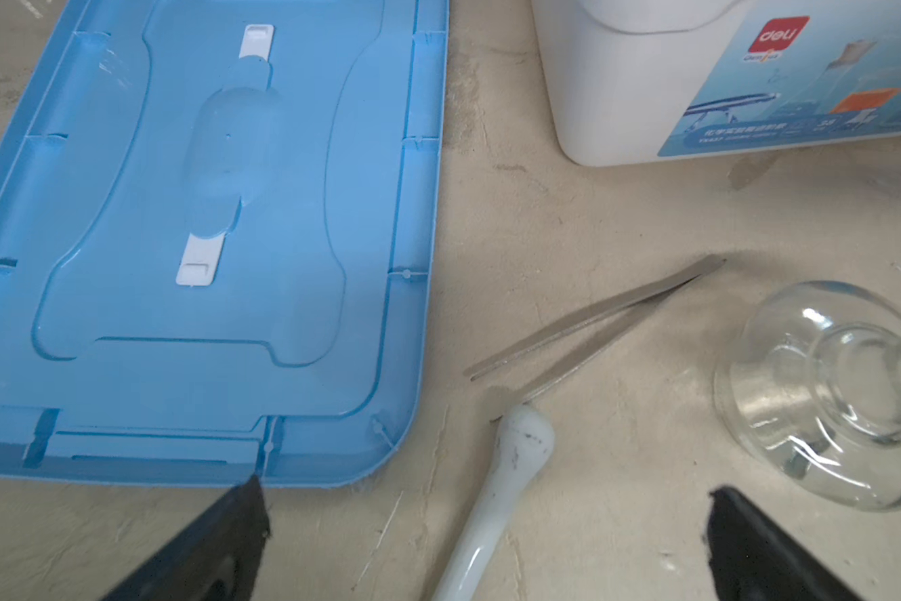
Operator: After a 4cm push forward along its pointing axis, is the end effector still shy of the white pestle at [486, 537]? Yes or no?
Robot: yes
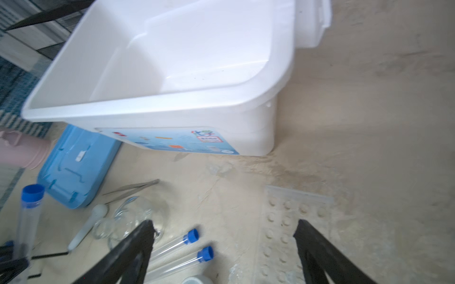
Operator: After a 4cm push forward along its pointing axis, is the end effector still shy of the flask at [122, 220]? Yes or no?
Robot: yes
